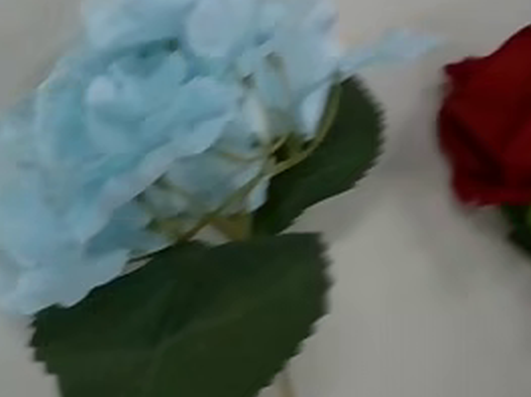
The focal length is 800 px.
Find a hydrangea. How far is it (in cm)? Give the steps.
Position in the image: (178, 87)
Endpoints: (80, 32), (248, 210)
Size in pixels = sqrt((248 - 80)**2 + (210 - 32)**2) = 245 px
Real size ~ 7.6 cm
Depth = focal length * real size / size in pixels = 800 * 7.6 / 245 = 24.8 cm
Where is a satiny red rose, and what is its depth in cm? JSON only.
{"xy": [521, 119], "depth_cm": 32.1}
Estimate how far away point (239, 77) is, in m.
0.240
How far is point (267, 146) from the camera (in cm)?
25.0
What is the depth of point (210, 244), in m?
0.249
